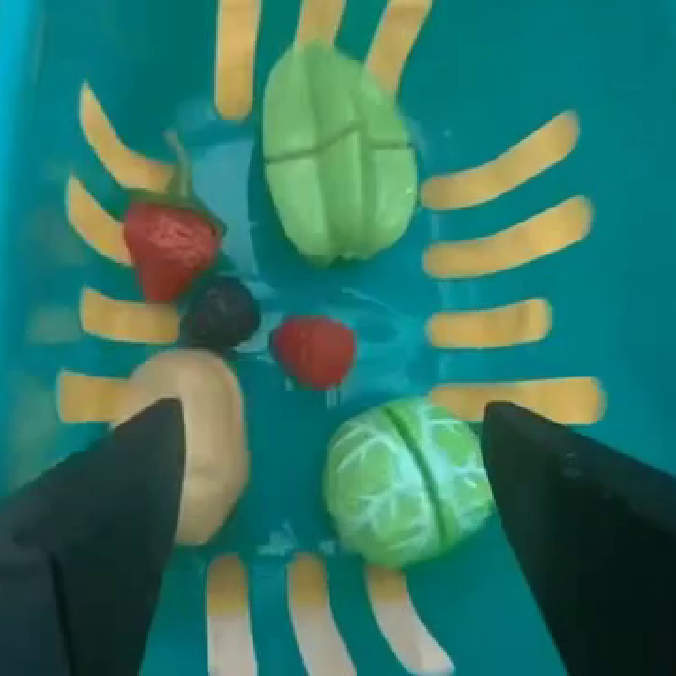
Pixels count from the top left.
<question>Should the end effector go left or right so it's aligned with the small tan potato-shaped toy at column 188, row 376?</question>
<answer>left</answer>
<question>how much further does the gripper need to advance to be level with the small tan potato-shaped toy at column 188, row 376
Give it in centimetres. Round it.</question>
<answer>7 centimeters</answer>
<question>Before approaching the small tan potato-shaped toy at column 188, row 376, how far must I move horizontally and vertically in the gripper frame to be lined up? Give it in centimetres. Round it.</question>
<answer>left by 3 centimeters / down by 2 centimeters</answer>
